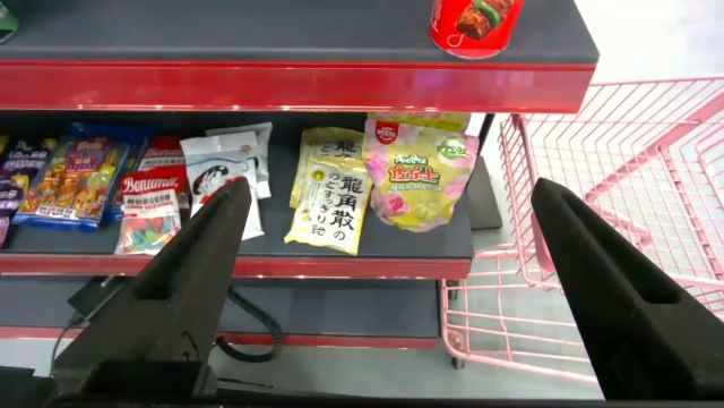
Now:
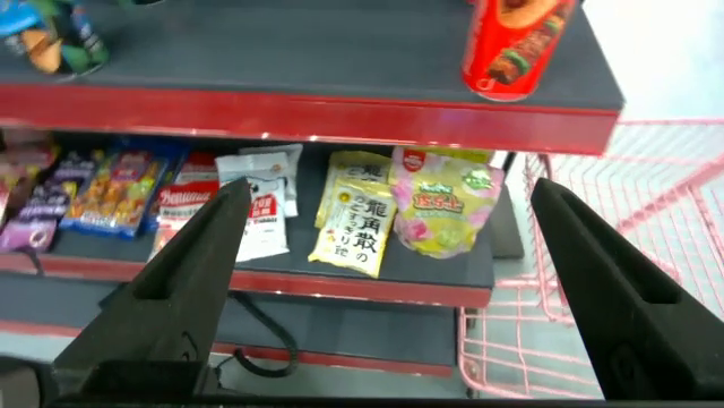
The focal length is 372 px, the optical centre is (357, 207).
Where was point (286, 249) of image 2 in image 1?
[261, 232]
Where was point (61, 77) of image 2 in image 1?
out of view
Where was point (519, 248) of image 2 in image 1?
[497, 216]
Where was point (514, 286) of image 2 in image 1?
[493, 255]
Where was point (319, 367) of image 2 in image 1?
[304, 349]
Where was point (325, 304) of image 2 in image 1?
[306, 284]
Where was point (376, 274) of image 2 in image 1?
[355, 252]
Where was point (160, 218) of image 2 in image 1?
[124, 207]
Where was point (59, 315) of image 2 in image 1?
[26, 316]
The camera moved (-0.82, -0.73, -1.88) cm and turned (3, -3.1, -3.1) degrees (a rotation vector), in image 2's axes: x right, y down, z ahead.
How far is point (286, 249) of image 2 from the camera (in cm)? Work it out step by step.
Match in image 1: (261, 232)
Lens distortion: small
With the camera's turn undone = (261, 232) rotated by (-3, 3.1, 3.1) degrees = (280, 247)
Shift in x = 280 - 286 = -6 px, too small to triangulate
Depth ≈ 70.1 cm
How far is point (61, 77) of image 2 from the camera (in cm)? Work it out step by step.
Match in image 1: out of view, so can't triangulate
Depth ≈ 34.9 cm
